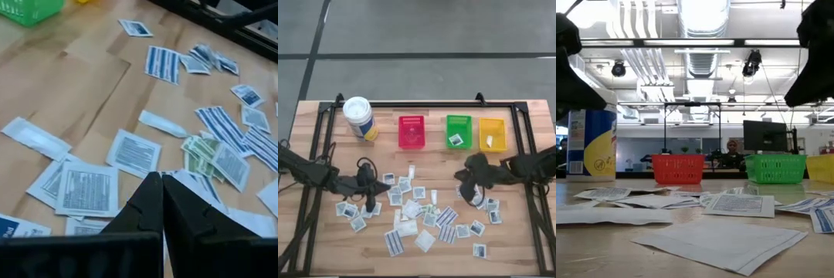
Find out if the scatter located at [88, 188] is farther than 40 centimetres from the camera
No
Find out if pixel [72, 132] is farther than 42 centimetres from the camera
No
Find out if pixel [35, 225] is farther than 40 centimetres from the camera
No
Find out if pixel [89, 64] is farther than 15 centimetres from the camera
Yes
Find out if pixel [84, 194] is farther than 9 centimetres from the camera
Yes
